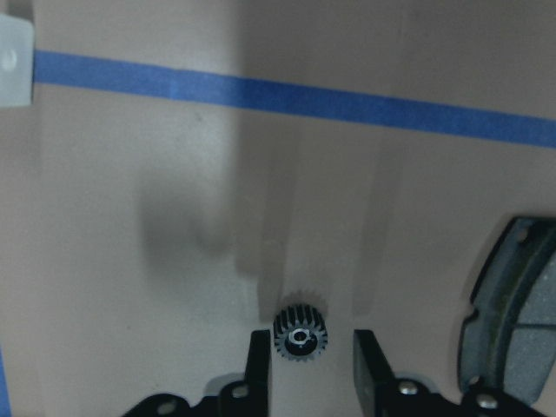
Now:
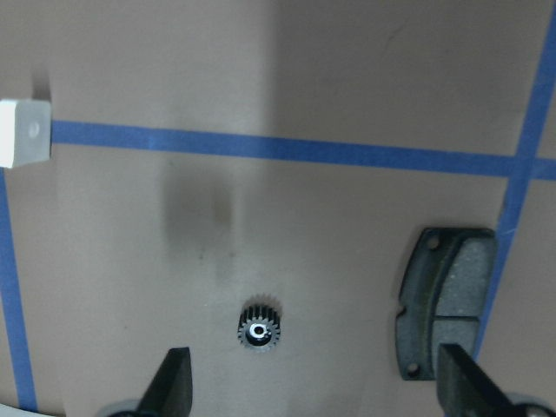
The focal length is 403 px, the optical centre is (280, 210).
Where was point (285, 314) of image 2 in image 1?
[331, 315]
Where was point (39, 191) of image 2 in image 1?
[17, 150]
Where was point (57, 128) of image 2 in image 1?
[43, 61]
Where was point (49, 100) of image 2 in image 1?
[32, 20]
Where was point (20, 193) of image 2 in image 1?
out of view
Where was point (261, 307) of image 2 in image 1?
[303, 307]
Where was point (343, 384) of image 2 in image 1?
hidden
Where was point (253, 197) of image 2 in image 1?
[304, 169]
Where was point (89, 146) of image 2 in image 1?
[87, 90]
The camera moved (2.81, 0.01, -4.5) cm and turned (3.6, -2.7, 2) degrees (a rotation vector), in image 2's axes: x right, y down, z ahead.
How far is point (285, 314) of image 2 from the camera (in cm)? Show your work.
Same point in image 1: (331, 315)
Lens distortion: small
With the camera's turn undone = (331, 315) rotated by (-3.6, 2.7, -2) degrees = (356, 341)
Parallax in x = 356 - 285 = 71 px
Pixels from centre = 356 - 280 = 76 px
Depth = (focal length · move right - pixels from centre · move ahead) / parallax = (403 · 2.81 - 76 · (-4.5)) / 71 = (1132.43 - (-342)) / 71 = 1474.43 / 71 = 20.8 cm
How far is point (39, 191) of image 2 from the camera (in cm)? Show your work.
Same point in image 1: (17, 150)
Lens distortion: small
With the camera's turn undone = (17, 150) rotated by (-3.6, 2.7, -2) degrees = (43, 186)
Parallax in y = 186 - 191 = -5 px, too small to triangulate
Depth by eye ≈ 18.7 cm
